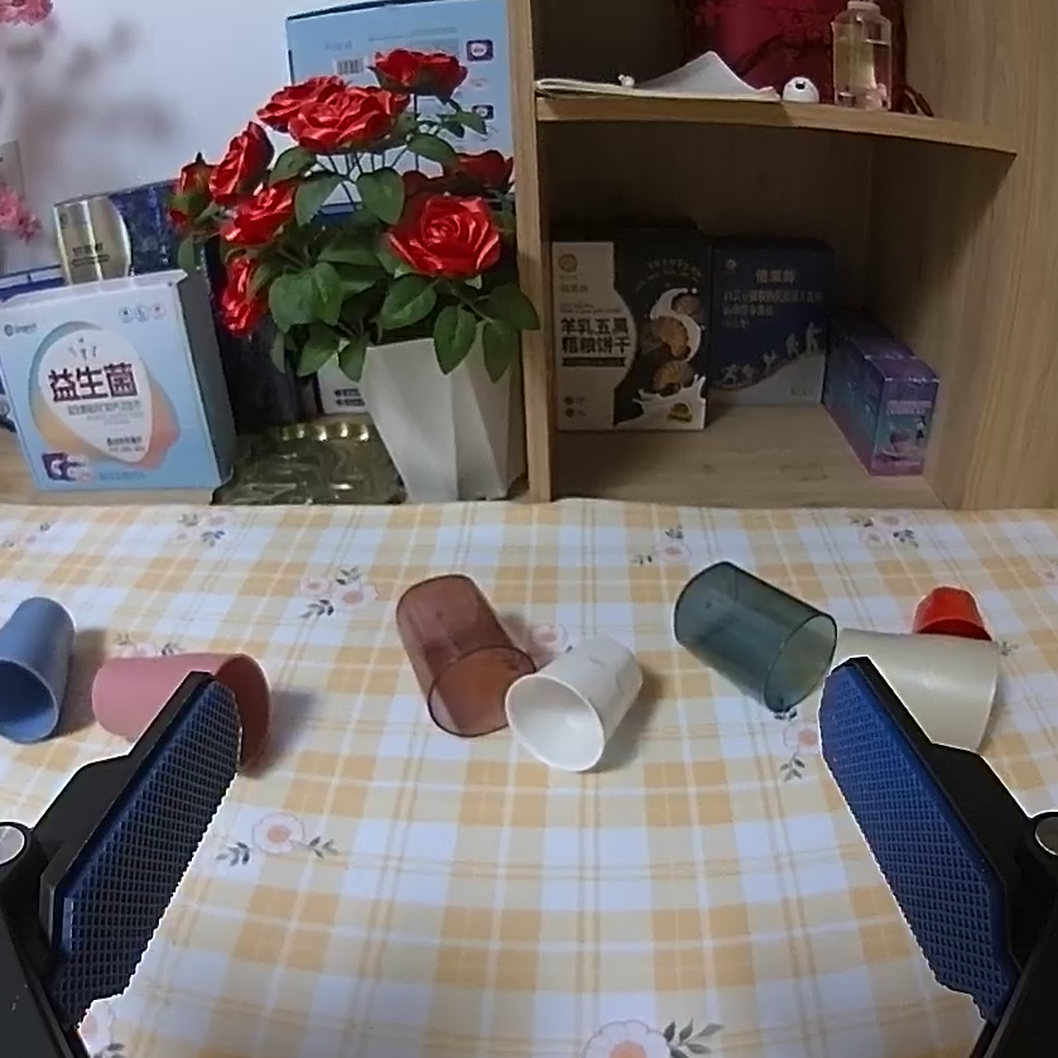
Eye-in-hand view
### how wide would u say the white cup at [567, 708] is
Report lengths in centimetres. Round it.
6 centimeters

### Check the length of the white cup at [567, 708]. Report lengths in centimetres. Round it.
8 centimeters

### Compute the depth of the blue cup at [5, 663] in camera coordinates. Report lengths in centimetres. Round it.
42 centimeters

### Estimate the distance that separates the blue cup at [5, 663] and the red cup at [946, 612]. Report lengths in centimetres. Round it.
63 centimeters

### What's the camera depth reading for the red cup at [946, 612]? Report lengths in centimetres. Round it.
46 centimeters

